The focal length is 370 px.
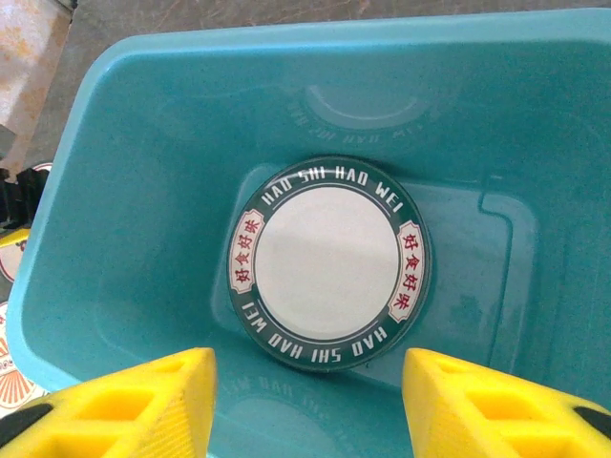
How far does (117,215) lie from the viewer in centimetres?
28.6

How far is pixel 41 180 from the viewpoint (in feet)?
1.321

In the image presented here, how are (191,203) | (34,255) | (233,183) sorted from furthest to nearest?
(233,183) > (191,203) > (34,255)

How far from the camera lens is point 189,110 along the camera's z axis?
29.6cm

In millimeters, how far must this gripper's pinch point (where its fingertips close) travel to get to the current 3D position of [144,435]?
45

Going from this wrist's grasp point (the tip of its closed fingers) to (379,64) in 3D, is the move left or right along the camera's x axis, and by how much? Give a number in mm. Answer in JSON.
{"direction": "right", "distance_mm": 35}

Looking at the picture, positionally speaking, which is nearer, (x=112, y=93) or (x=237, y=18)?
(x=112, y=93)

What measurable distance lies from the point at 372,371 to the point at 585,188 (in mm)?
208

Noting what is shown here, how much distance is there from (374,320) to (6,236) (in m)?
0.390

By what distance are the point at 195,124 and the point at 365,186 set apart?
0.152m

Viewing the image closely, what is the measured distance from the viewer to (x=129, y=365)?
0.246 meters

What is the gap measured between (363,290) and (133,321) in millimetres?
187

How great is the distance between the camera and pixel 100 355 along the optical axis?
0.245m

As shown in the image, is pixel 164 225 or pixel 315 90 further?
pixel 164 225

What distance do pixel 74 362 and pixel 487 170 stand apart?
31.0 cm

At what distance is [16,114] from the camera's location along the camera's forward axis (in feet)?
2.075

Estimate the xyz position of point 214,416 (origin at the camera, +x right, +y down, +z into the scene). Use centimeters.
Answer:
(-5.0, 10.1, 19.7)

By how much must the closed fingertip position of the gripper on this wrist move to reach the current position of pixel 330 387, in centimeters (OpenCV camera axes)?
(1.7, 9.3, 20.0)

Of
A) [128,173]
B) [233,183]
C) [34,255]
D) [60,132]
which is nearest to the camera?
[34,255]

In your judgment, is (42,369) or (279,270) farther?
(279,270)

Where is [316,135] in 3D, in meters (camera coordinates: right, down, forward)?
(0.006, -0.073, 0.303)

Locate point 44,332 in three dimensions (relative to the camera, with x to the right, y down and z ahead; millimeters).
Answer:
(-169, 68, 236)

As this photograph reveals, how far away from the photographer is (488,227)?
30.5 cm

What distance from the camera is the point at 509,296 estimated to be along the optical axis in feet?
0.951

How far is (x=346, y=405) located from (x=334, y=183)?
17.8 cm

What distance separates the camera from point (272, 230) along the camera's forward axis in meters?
0.349

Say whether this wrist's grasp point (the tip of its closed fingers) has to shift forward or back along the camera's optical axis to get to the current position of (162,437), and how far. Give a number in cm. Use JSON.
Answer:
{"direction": "back", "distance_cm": 3.2}
